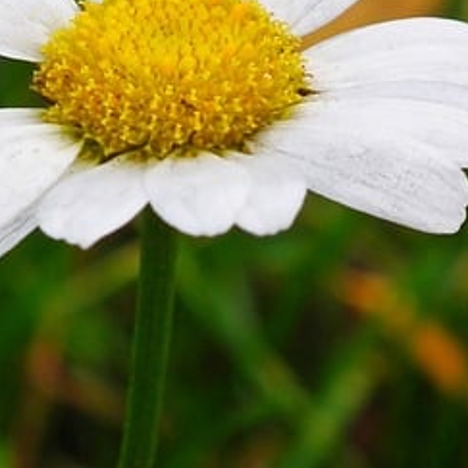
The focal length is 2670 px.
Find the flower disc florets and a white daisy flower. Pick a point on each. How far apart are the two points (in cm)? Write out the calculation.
Flower disc florets: at (170, 70), depth ≈ 16.2 cm
White daisy flower: at (178, 95), depth ≈ 16.0 cm
Gap in the image plane ≈ 0.2 cm
Depth gap = 16.2 − 16.0 = 0.2 cm
Total distance = √(gap in the image plane² + depth gap²) = √(0.2² + 0.2²) = 0.3 cm
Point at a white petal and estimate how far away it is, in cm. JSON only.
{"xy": [438, 122], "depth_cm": 15.3}
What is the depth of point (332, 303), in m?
0.267
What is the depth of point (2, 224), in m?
0.150
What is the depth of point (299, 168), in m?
0.152
